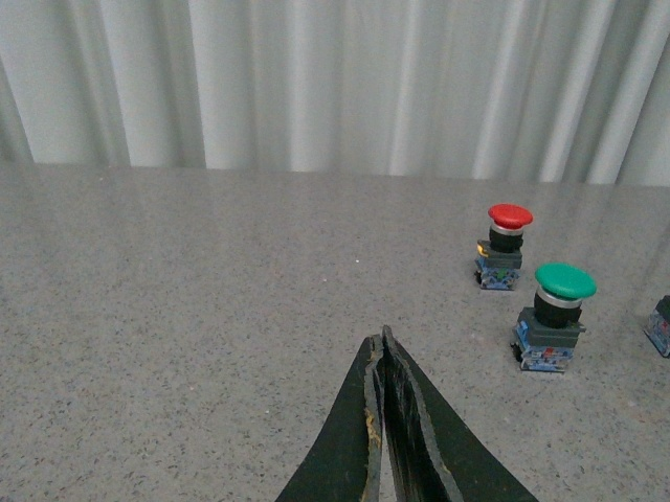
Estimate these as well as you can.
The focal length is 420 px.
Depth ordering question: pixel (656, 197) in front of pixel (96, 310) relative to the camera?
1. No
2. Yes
1.

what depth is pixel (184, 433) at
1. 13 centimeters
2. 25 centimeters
2.

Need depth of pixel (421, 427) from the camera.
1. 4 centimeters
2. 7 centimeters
2.

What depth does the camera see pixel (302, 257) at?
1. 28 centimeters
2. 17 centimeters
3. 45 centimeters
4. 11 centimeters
3.

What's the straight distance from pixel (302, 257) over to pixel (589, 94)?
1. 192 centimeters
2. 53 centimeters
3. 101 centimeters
2.

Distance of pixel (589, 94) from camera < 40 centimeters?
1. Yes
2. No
2.

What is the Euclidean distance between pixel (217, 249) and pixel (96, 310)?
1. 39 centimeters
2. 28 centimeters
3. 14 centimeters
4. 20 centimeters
3.

